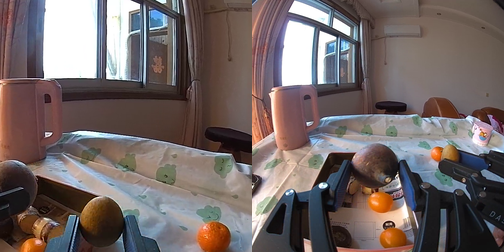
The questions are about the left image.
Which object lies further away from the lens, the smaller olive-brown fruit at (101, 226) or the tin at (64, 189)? The tin.
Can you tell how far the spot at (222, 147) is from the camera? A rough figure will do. Depth: 194 centimeters.
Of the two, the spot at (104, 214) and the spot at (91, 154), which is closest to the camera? The spot at (104, 214) is nearer.
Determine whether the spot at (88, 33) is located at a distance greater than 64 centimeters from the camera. yes
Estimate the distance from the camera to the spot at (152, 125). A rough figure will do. I'd estimate 200 centimeters.
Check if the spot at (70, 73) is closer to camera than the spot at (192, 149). no
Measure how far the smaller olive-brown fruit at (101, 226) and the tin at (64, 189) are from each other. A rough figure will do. Approximately 21 centimeters.
